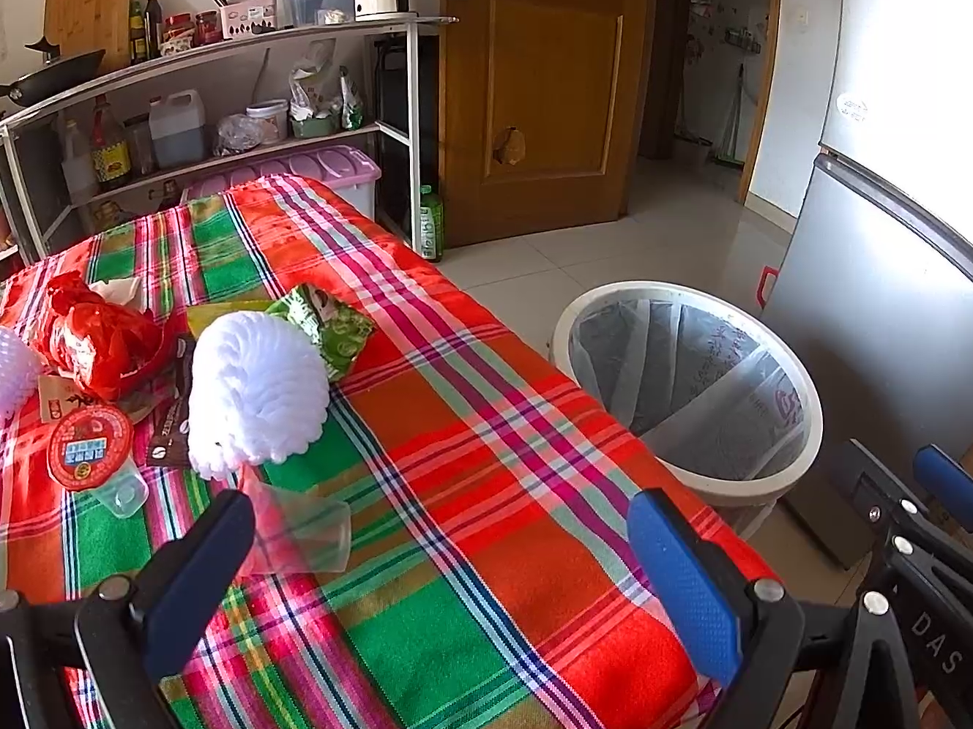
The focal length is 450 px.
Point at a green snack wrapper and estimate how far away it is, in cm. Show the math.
Location: (337, 329)
Edge pixels: (293, 289), (356, 356)
Size in the image = √((356 − 293)² + (356 − 289)²) = 92 px
Physical size ≈ 4.7 cm
Distance = focal length × physical size ÷ size in the image = 450 × 4.7 ÷ 92 = 23.0 cm
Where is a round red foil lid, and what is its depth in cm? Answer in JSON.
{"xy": [88, 448], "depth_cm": 14.5}
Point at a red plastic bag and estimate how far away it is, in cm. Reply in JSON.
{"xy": [109, 345], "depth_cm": 18.0}
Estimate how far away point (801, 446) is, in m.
0.256
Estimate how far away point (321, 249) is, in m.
0.345
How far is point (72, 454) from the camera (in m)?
0.140
